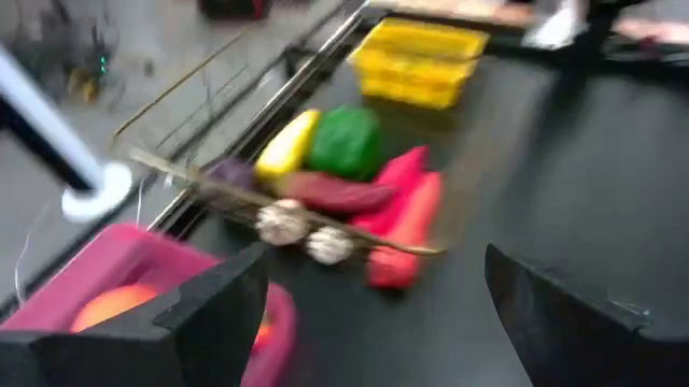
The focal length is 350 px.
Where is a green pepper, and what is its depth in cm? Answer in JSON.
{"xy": [346, 148], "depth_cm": 33.9}
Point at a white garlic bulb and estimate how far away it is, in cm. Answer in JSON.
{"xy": [281, 225], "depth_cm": 32.3}
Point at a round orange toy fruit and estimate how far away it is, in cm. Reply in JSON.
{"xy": [125, 297], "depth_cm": 25.3}
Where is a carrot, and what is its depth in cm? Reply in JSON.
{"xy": [393, 264], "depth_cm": 29.3}
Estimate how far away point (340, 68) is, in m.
0.55
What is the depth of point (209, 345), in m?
0.07
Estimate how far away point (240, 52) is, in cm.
234.6
